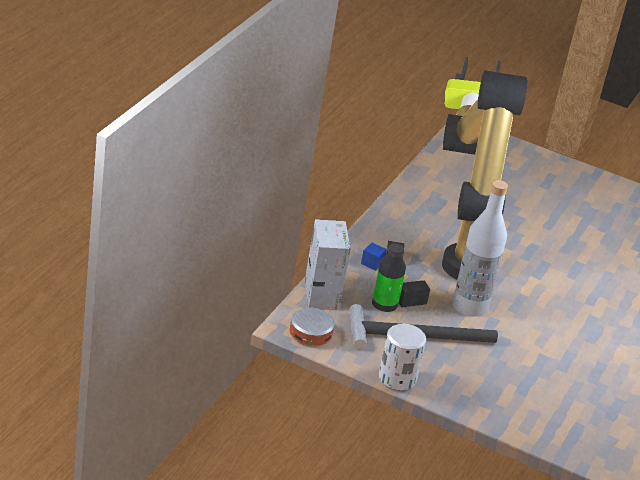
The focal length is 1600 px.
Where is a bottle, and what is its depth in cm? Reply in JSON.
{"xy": [389, 279], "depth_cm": 318.2}
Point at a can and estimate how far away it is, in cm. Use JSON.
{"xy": [402, 356], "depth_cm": 298.4}
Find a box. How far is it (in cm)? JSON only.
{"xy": [327, 264], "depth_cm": 314.1}
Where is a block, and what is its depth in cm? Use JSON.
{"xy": [414, 293], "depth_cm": 323.8}
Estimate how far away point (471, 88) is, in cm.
355.9
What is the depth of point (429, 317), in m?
3.234
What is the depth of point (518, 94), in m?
3.192
